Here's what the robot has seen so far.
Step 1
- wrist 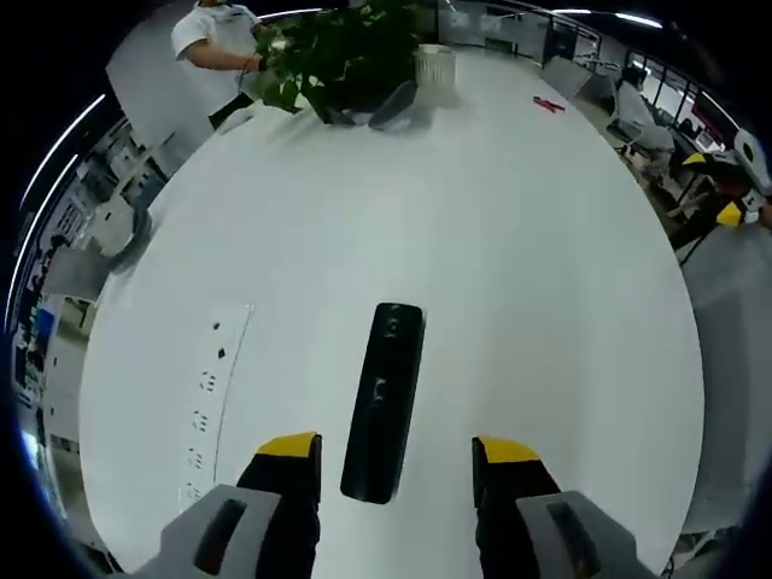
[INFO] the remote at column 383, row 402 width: 0.04 m
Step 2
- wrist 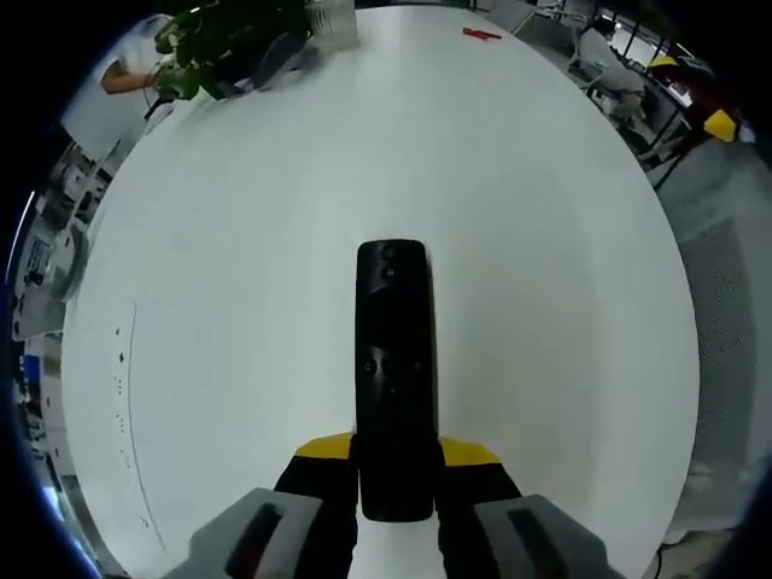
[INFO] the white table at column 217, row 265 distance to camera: 0.16 m
